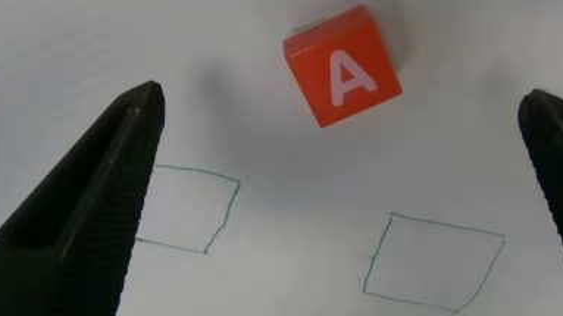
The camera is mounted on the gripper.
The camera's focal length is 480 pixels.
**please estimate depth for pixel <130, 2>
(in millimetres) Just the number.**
148

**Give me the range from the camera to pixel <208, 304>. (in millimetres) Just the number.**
222

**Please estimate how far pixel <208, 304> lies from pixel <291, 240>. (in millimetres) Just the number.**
52

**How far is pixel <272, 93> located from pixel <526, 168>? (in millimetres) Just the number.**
110

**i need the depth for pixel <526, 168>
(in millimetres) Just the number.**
190

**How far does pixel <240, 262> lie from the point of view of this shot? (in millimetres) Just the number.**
209

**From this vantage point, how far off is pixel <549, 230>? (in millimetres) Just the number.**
210

